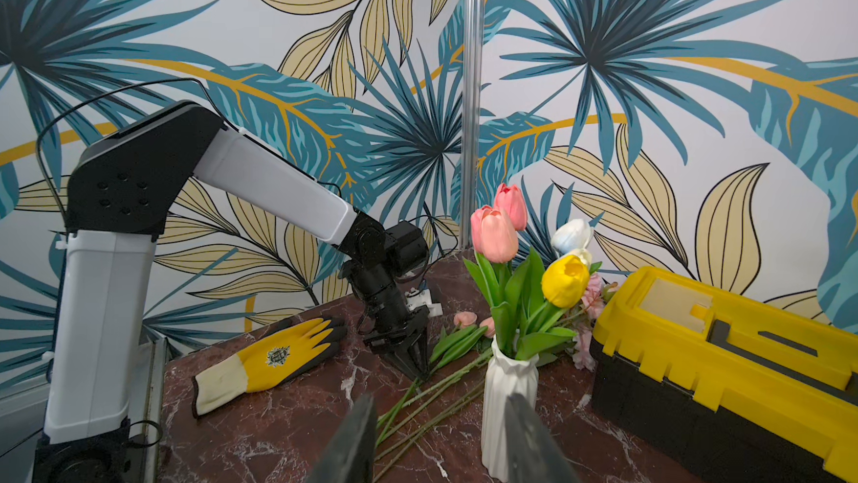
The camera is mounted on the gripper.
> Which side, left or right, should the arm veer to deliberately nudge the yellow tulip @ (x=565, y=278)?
right
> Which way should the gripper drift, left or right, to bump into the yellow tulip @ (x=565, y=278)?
right
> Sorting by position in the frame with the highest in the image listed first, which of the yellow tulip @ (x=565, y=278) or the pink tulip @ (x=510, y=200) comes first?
the pink tulip
